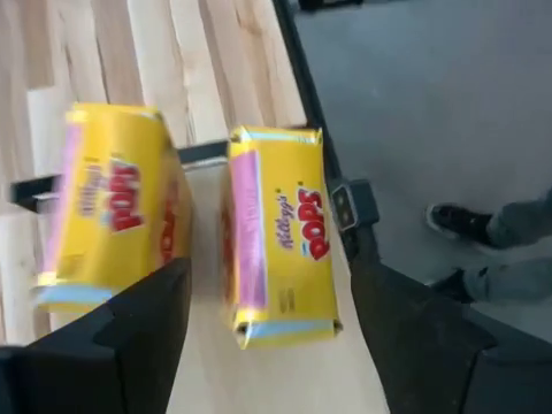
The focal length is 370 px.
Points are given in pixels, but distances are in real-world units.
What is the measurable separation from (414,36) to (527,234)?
880mm

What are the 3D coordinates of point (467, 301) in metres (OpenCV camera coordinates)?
(0.592, 0.295, 1.205)

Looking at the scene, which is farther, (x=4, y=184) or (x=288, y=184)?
(x=4, y=184)

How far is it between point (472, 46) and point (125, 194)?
176.2 cm

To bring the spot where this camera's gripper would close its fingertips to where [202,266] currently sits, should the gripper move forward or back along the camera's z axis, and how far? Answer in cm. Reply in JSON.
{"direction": "forward", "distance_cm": 13.8}

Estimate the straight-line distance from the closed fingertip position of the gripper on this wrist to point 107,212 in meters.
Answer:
0.061

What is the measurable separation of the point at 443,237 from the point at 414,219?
11.3 cm

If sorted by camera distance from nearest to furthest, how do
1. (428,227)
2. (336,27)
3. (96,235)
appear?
(96,235), (428,227), (336,27)

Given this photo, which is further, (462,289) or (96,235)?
(462,289)

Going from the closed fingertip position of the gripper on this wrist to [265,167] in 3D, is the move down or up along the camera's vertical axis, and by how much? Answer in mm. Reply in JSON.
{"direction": "up", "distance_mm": 35}

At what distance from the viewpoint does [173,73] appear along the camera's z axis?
1.452 ft

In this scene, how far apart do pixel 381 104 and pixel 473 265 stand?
0.649 meters

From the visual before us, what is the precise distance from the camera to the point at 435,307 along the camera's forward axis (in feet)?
0.250

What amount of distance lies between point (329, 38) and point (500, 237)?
36.56 inches

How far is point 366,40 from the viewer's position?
1490 millimetres

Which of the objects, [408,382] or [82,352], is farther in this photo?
[408,382]

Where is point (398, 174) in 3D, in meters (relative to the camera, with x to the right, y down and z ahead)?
(0.429, -0.116, 1.359)

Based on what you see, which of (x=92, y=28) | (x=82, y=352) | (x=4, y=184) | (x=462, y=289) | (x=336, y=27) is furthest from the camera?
(x=336, y=27)

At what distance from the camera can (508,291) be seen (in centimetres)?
105.7

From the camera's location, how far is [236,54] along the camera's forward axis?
0.461 m

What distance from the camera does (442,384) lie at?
0.070 metres

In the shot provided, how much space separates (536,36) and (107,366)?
79.32 inches

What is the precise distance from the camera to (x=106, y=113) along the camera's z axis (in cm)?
13.1

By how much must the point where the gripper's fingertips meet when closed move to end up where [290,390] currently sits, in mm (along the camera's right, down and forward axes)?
(11, 133, 201)

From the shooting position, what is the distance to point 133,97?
0.428 m

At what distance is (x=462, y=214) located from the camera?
125.4cm

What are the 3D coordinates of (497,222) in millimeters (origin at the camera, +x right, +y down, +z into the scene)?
(665, 47, 1180)
